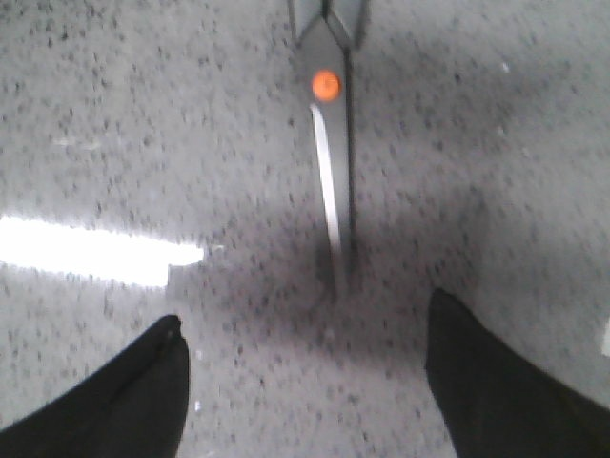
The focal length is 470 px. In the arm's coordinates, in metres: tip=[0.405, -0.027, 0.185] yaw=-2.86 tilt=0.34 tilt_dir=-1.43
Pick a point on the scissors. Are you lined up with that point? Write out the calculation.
Scissors: pixel (327, 26)
Where the gripper would land: (303, 294)
Offset right in the picture ≈ 0.011 m
Offset up in the picture ≈ 0.102 m
Picture right, in the arm's axes = (cos(yaw), sin(yaw)) = (cos(-2.86), sin(-2.86)) = (-0.961, -0.278)
Picture up, in the arm's axes = (-sin(yaw), cos(yaw)) = (0.278, -0.961)
Move = offset right · picture right + offset up · picture up = 0.011 · (-0.961, -0.278) + 0.102 · (0.278, -0.961) = (0.018, -0.101) m
Target = tip + move = (0.405, -0.027) + (0.018, -0.101) = (0.423, -0.128) m
Length of the move = √(0.018² + (-0.101)²) = 0.103 m
Lined up (within 0.02 m)? 0.103 ≥ 0.02, so no
